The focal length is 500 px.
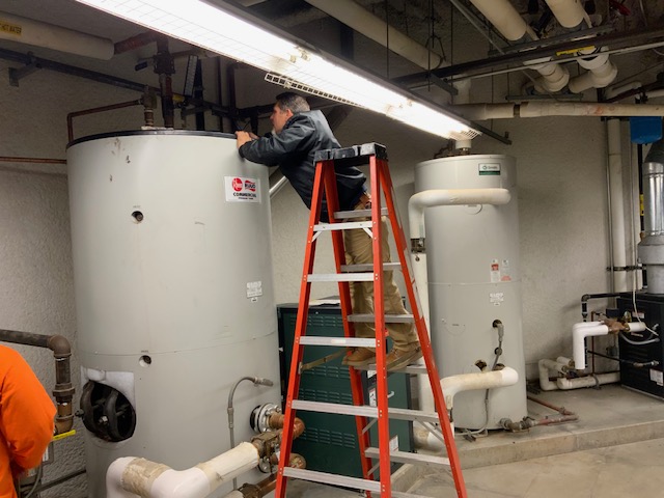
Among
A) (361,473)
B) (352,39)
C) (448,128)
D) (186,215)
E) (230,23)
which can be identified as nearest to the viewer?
(230,23)

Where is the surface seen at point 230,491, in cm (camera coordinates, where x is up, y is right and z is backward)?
(-108, -45, -222)

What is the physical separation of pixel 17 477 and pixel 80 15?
245 centimetres

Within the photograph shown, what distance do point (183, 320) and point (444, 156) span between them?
257cm

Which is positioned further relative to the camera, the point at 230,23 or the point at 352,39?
the point at 352,39

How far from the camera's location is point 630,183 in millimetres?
4680

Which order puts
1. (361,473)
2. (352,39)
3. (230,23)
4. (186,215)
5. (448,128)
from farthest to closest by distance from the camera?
(352,39) → (448,128) → (361,473) → (186,215) → (230,23)

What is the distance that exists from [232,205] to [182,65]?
1801 millimetres

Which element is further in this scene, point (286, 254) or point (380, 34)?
point (286, 254)

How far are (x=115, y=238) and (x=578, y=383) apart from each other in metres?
3.99

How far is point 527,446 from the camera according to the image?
3.45 metres

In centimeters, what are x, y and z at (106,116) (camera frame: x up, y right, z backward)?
(79, -135, -301)

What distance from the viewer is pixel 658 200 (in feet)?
13.3

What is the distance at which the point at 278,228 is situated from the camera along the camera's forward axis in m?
4.14

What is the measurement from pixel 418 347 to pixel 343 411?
611 mm

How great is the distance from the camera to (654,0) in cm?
384

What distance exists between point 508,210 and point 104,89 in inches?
110

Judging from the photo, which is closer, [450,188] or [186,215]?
[186,215]

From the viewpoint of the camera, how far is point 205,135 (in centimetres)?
218

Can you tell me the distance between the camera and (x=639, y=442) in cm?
361

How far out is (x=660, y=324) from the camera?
3926 millimetres

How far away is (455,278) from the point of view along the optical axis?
11.7ft

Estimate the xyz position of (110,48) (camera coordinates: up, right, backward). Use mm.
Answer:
(1074, -1185, -2682)
